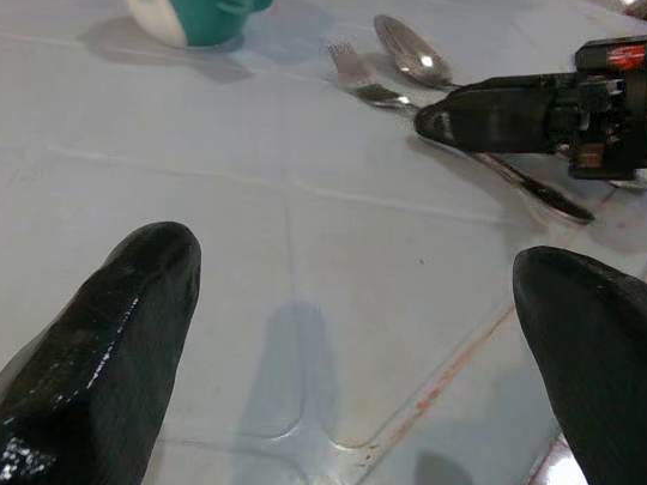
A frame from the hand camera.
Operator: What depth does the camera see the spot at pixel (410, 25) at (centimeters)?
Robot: approximately 38.0 cm
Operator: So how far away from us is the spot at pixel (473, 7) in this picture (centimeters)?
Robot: approximately 44.8 cm
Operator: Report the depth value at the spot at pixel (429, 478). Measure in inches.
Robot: approximately 5.1 in
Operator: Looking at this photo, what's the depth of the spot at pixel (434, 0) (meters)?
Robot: approximately 0.448 m
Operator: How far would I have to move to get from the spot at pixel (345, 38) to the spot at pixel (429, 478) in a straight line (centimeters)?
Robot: approximately 29.8 cm
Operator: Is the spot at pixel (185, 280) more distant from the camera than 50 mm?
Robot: yes
